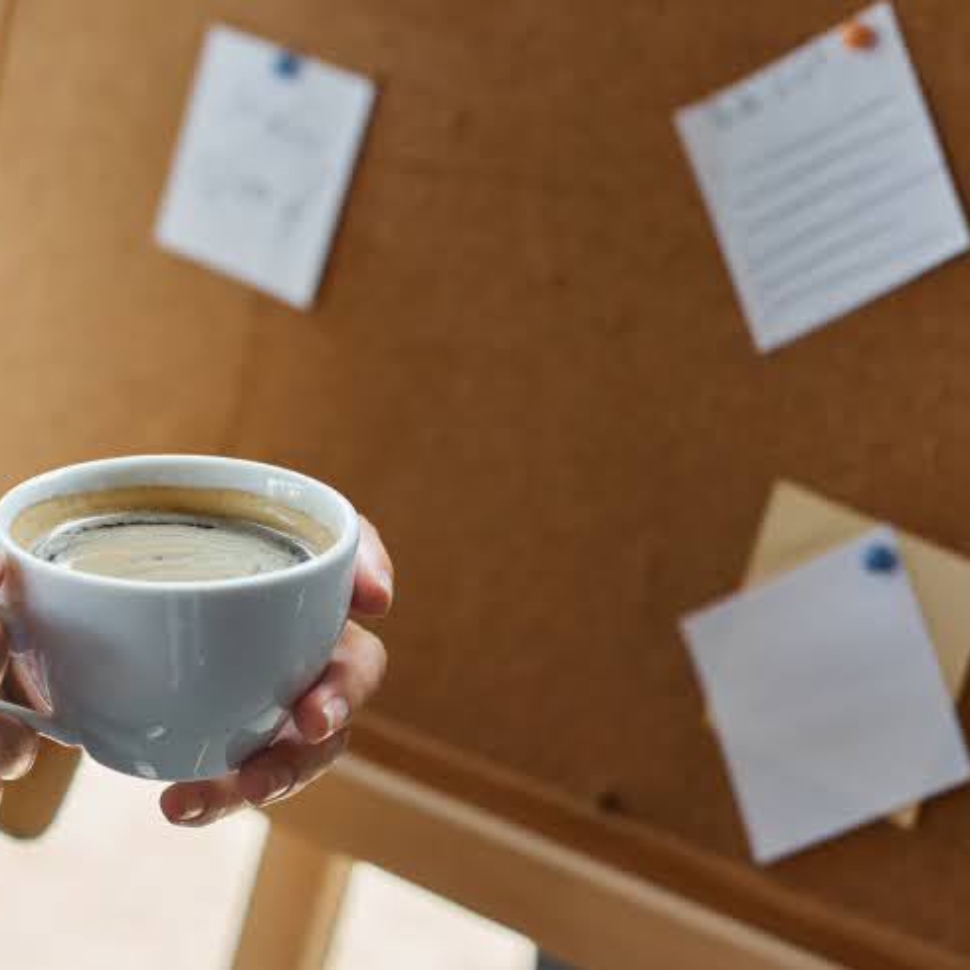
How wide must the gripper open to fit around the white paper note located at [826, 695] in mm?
around 84mm
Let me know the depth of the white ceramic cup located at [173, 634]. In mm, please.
around 669mm
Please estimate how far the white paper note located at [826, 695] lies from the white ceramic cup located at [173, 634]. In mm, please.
around 360mm
